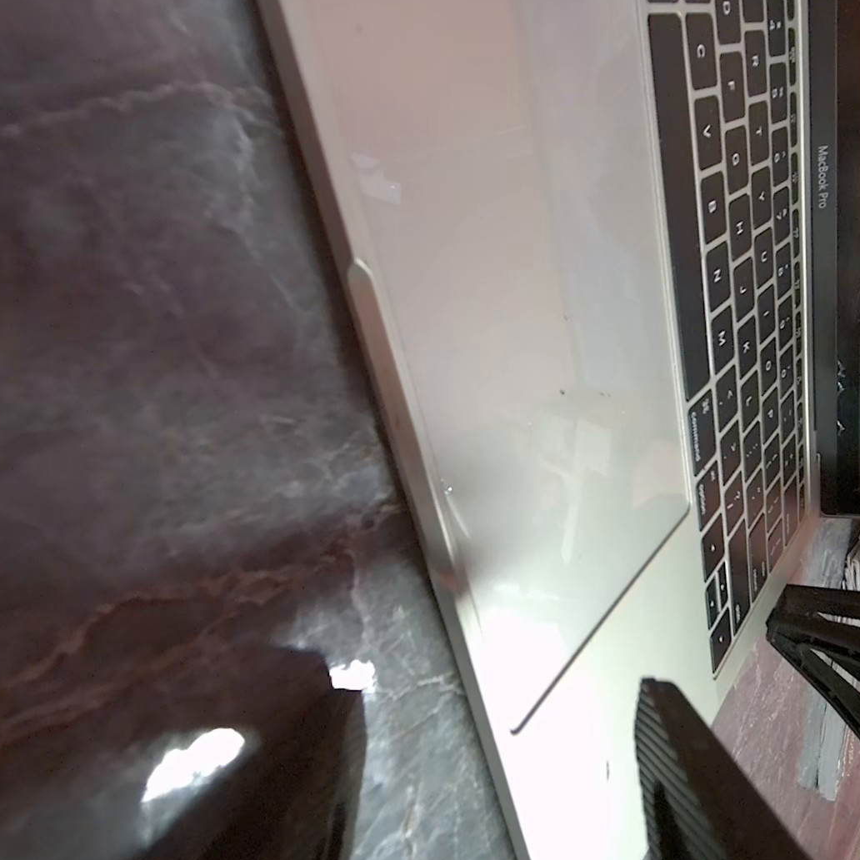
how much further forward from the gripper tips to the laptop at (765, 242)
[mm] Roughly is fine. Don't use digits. One hundred thirty-two millimetres.
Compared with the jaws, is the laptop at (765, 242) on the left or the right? Right.
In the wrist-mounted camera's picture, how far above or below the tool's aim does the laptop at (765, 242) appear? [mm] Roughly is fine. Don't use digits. Up forty-four millimetres.
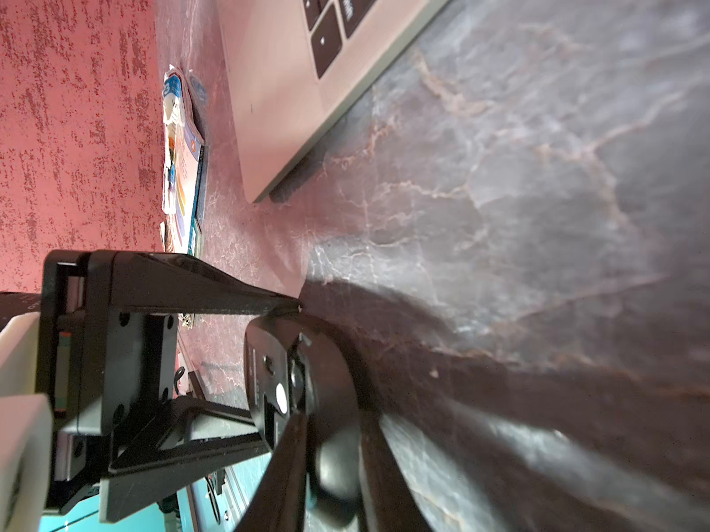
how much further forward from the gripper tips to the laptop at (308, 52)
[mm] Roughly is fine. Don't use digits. Seventy-six millimetres.
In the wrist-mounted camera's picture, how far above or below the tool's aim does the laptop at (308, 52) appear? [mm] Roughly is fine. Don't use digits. Up one hundred four millimetres.
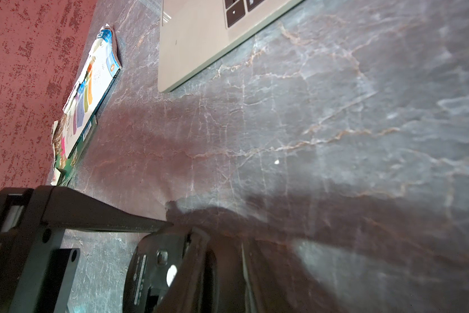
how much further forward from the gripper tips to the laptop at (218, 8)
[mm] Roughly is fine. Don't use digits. One hundred twenty-nine millimetres.
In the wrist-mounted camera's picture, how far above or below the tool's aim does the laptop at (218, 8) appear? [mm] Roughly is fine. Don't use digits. Up one hundred nine millimetres.
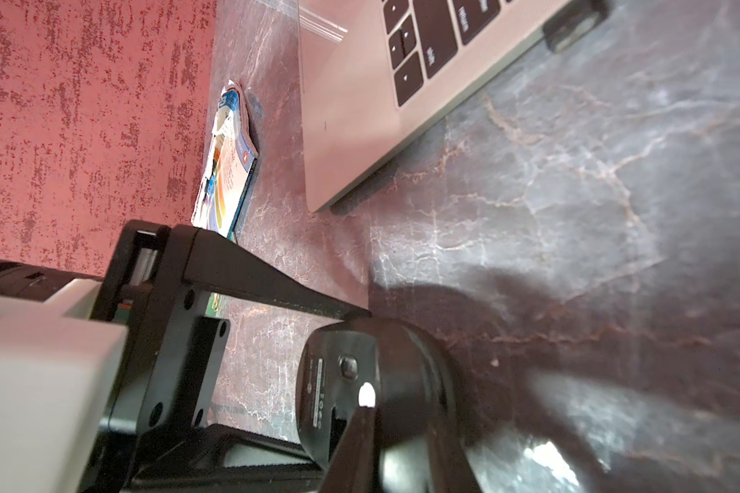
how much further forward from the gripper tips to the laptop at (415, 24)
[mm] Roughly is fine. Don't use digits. One hundred three millimetres.
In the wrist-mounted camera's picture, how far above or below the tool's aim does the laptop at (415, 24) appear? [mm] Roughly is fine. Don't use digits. Up one hundred two millimetres.
